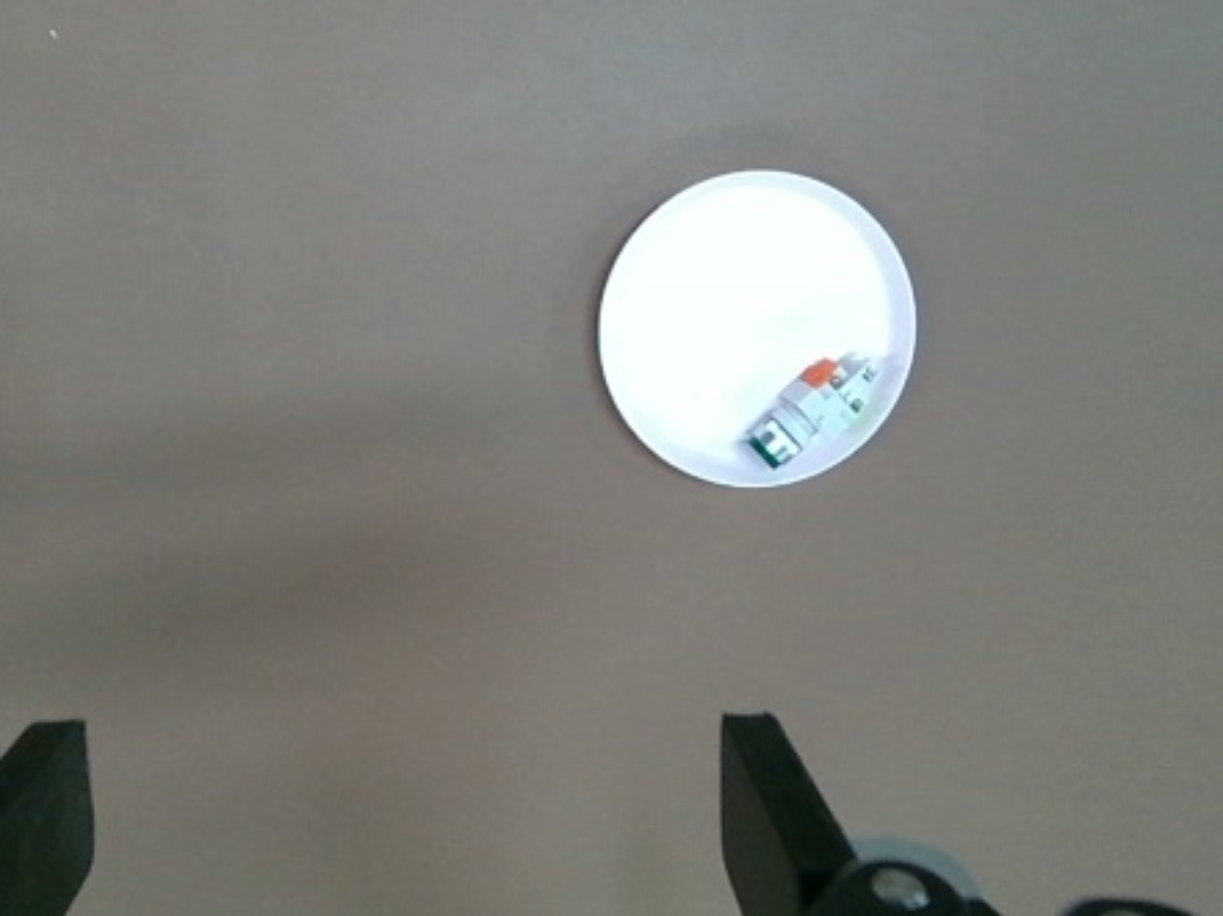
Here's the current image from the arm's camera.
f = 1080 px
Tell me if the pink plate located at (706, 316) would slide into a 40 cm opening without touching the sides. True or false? true
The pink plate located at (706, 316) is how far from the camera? Roughly 24.8 in.
